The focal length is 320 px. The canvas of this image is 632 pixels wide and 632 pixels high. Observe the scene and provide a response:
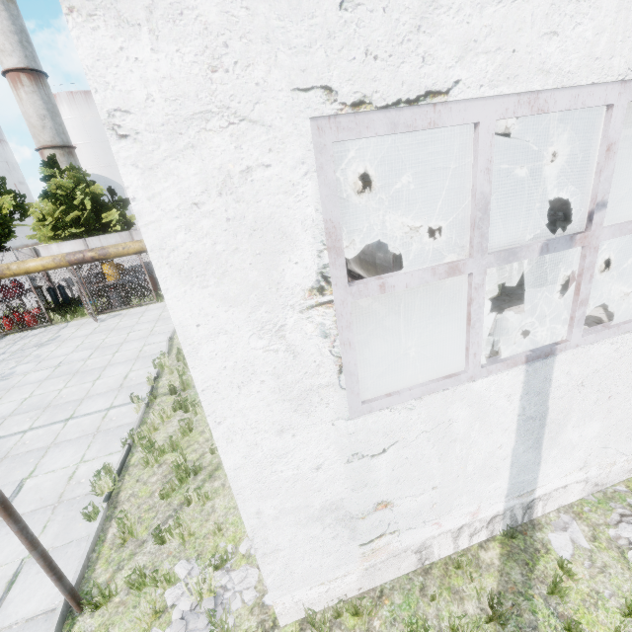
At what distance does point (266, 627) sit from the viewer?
382cm

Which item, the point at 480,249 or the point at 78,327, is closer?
the point at 480,249

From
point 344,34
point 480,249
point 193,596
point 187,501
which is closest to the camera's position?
point 344,34

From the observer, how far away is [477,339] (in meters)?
3.12

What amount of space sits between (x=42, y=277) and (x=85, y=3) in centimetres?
2532

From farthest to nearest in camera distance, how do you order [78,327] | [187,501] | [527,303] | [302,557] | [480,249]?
[78,327], [527,303], [187,501], [302,557], [480,249]

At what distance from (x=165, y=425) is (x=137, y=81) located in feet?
24.9

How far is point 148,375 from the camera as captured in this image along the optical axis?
9.61 meters

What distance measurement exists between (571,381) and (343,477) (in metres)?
2.87

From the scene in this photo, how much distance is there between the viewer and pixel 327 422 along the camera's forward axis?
9.61ft

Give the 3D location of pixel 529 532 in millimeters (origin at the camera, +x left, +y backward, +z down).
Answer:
(-2936, -4340, 2977)

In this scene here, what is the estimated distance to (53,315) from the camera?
1827cm

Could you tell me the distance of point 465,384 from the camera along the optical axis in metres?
3.24

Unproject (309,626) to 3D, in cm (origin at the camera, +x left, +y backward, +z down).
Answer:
(8, -377, 370)

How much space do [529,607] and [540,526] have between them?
1093mm

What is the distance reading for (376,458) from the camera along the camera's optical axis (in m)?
3.26

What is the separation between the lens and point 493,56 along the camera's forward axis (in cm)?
221

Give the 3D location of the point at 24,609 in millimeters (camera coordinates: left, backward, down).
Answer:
(4026, -4359, 4053)

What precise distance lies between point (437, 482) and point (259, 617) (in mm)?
2801

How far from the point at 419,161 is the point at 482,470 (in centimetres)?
2138

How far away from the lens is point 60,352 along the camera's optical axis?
1305 centimetres

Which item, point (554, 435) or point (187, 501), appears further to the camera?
point (187, 501)

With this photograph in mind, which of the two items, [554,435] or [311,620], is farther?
[554,435]
